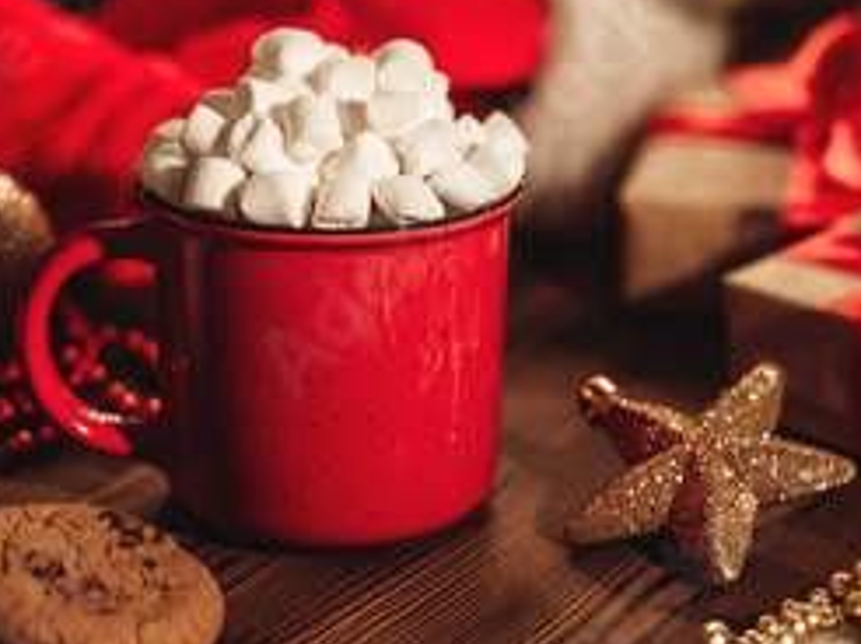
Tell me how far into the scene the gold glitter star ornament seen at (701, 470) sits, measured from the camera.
~51.1 cm
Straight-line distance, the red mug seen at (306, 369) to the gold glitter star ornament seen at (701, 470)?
~9.5 cm
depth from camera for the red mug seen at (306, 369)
~48.9 cm
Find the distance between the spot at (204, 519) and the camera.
~51.4 cm
